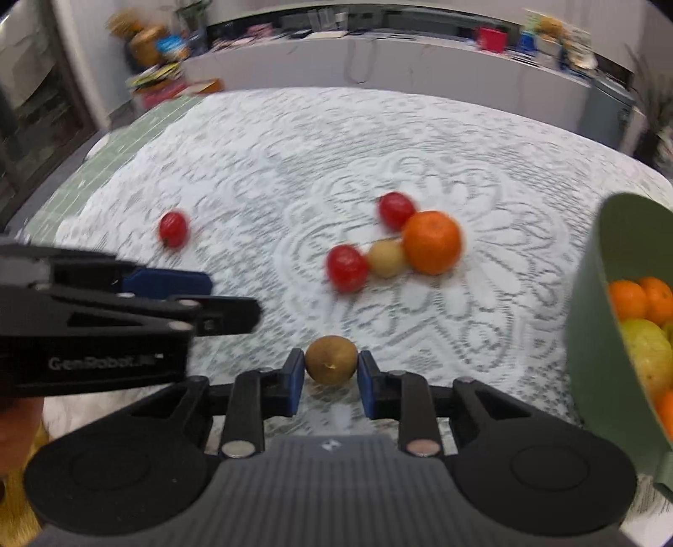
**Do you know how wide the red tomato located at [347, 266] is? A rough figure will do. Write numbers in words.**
Three centimetres

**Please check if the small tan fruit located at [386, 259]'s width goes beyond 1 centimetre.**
Yep

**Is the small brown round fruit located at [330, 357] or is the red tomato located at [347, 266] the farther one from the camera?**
The red tomato

